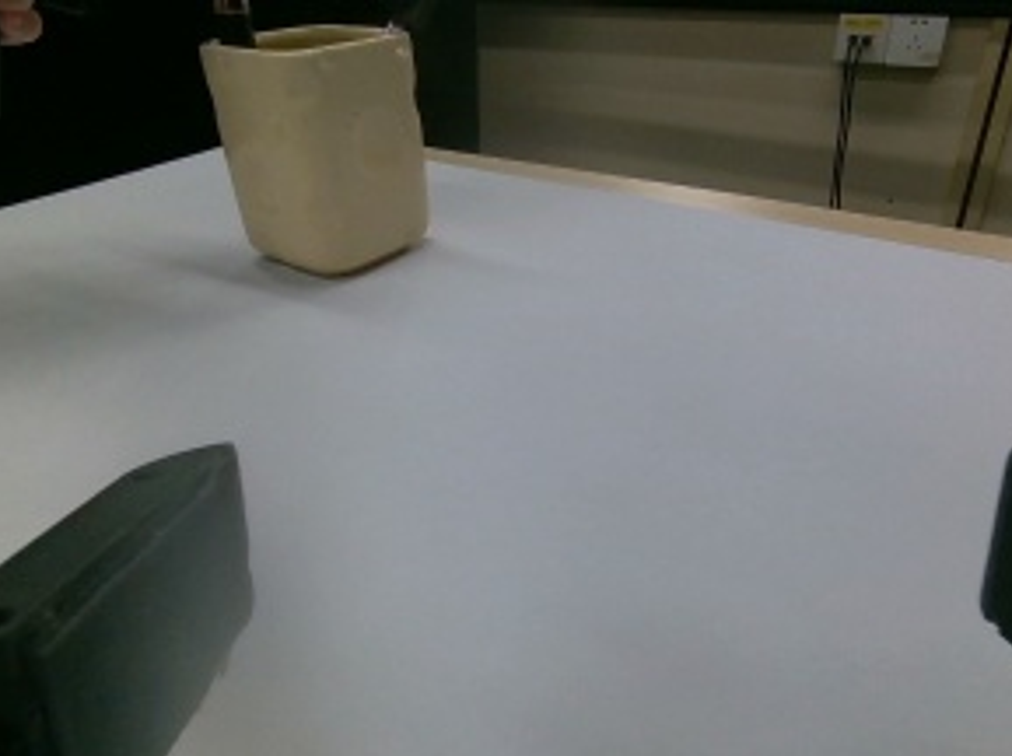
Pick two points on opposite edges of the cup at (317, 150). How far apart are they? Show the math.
True span ≈ 9.9 cm
Opposite edges: (227, 164), (421, 136)
Span in pixels = √((421 - 227)² + (164 - 136)²) = 196 px
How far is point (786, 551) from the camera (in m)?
0.216
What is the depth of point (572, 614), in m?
0.200
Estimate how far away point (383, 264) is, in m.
0.410
